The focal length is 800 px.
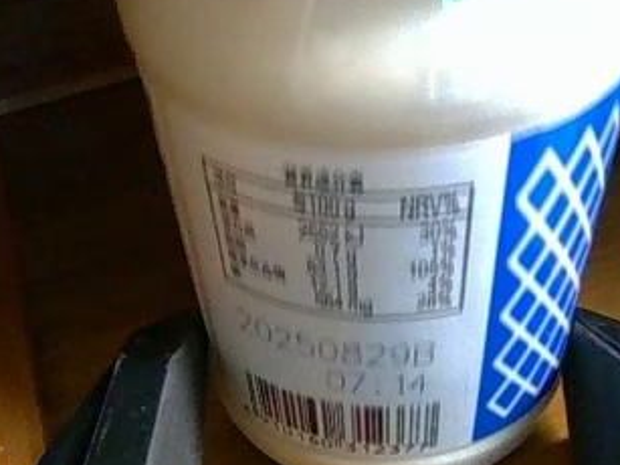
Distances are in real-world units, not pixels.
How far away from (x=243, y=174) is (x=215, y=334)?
0.033 metres

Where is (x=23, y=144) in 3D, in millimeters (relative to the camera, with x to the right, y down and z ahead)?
(-68, -20, 191)

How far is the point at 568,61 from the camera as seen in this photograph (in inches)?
2.72

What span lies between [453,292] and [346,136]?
22 mm

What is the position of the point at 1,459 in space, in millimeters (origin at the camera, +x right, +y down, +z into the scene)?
(-48, 35, 122)

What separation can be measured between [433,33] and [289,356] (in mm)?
41

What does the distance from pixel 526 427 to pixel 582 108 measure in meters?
0.051

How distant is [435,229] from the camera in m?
0.074

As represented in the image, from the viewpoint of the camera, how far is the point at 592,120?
0.245ft

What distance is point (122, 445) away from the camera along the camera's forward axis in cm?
7.8

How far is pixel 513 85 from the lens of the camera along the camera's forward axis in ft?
0.223

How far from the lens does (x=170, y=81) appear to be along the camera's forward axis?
0.244 ft

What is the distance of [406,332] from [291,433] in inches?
1.05

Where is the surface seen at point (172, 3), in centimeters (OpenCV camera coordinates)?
(-1.2, -2.0, 7.0)

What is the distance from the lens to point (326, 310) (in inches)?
3.23

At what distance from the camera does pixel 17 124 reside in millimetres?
198

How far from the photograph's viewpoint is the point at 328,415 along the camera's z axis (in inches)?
3.73

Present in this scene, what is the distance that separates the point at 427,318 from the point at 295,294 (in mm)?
14
